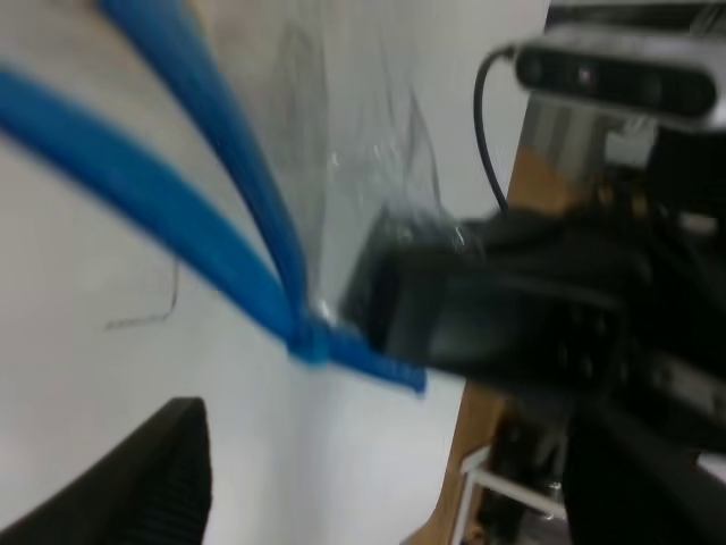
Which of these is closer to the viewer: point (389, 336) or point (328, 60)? point (389, 336)
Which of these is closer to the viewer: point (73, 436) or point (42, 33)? point (42, 33)
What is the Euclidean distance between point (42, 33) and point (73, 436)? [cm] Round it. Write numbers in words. eleven centimetres
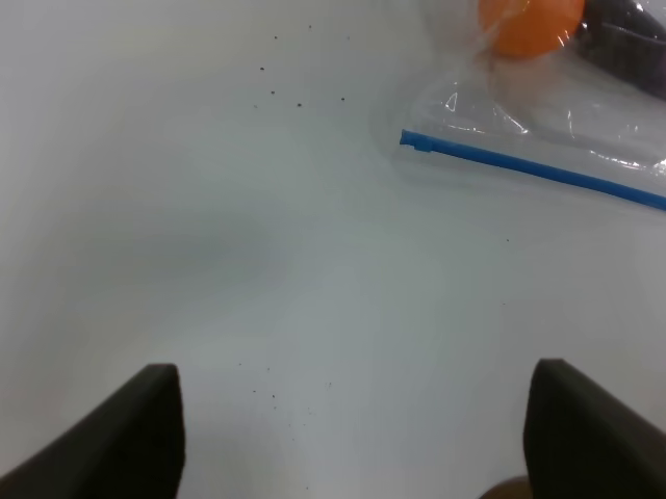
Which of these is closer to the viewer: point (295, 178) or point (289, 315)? point (289, 315)
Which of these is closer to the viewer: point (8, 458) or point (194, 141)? point (8, 458)
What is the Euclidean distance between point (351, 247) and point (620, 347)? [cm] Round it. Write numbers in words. seventeen centimetres
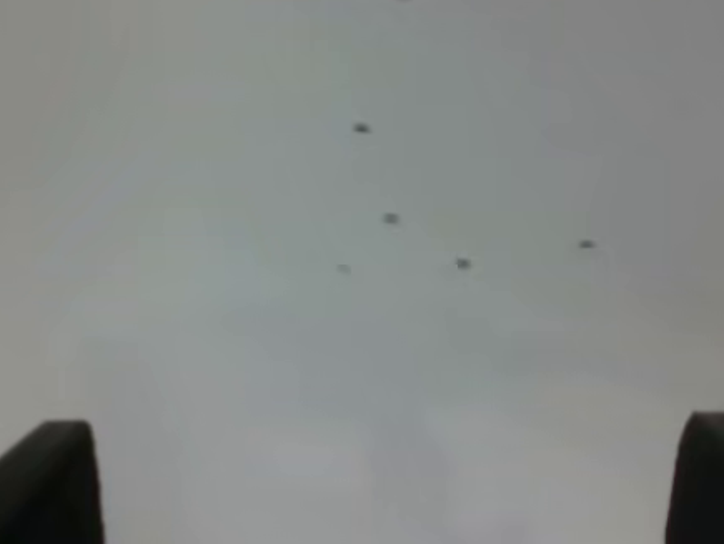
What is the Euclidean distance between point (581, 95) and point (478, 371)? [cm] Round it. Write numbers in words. seven centimetres
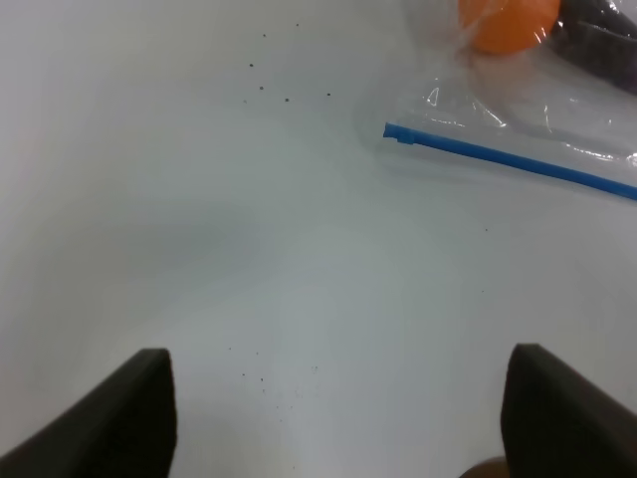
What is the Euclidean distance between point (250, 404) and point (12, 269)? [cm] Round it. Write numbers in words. eighteen centimetres
